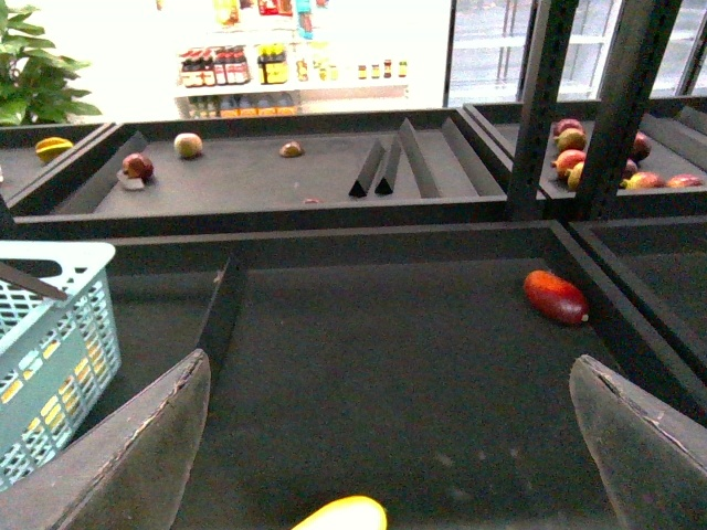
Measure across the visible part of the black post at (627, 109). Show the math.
Physical span ≈ 7.0 cm
Opposite edges: (603, 101), (643, 114)
Span in pixels = √((643 - 603)² + (114 - 101)²) = 42 px
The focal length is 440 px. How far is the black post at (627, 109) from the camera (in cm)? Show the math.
Depth = focal length × physical span / span in pixels = 440 × 7.0 / 42 = 73.3 cm
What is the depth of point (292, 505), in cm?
47.4
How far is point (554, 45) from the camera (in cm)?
69.1
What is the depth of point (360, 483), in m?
0.49
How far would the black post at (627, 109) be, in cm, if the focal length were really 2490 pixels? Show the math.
Depth = focal length × physical span / span in pixels = 2490 × 7.0 / 42 = 415.0 cm
